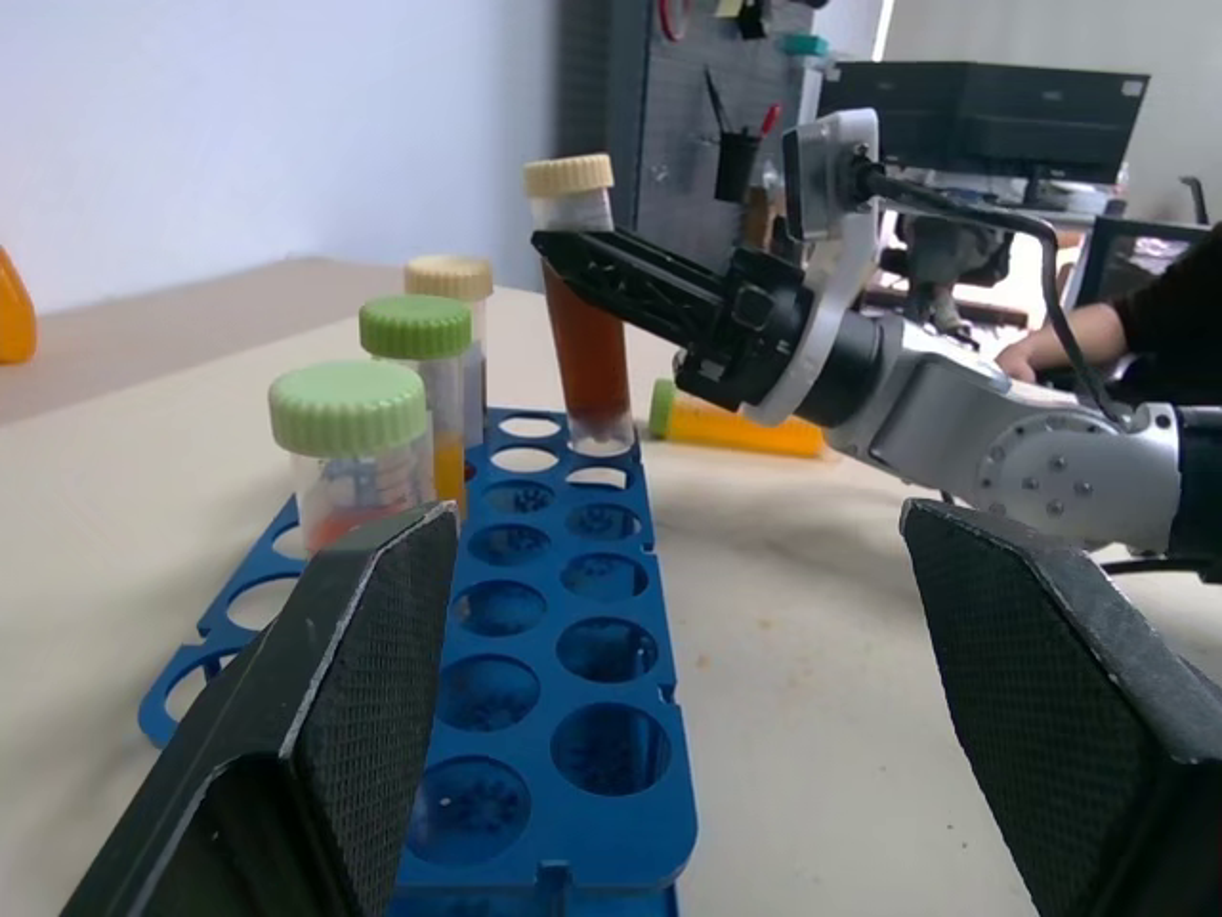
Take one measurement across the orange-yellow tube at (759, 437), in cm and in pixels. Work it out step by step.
Real size ≈ 10.0 cm
Edge pixels: (652, 405), (818, 456)
Size in pixels = √((818 − 652)² + (456 − 405)²) = 174 px
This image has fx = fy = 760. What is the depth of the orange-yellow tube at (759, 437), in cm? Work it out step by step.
Depth = focal length × real size / size in pixels = 760 × 10.0 / 174 = 43.7 cm
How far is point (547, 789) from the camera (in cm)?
16.1
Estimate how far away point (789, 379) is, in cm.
28.2
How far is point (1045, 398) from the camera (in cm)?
28.0
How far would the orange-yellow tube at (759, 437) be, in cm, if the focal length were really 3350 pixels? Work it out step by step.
Depth = focal length × real size / size in pixels = 3350 × 10.0 / 174 = 192.5 cm
